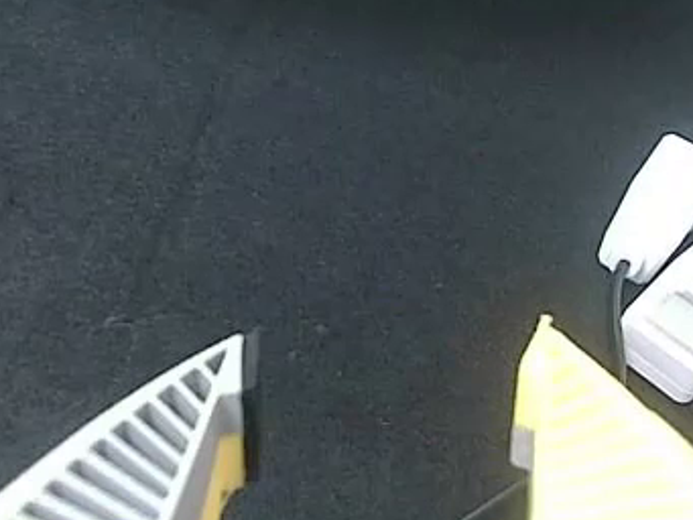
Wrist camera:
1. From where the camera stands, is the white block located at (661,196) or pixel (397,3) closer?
Going with the white block located at (661,196).
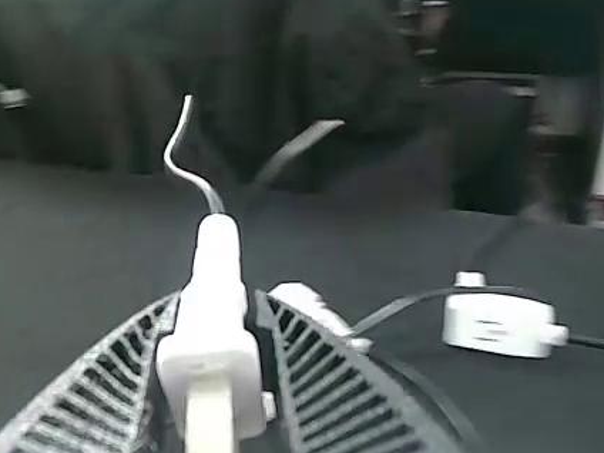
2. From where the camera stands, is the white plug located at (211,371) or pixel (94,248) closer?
Going with the white plug located at (211,371).
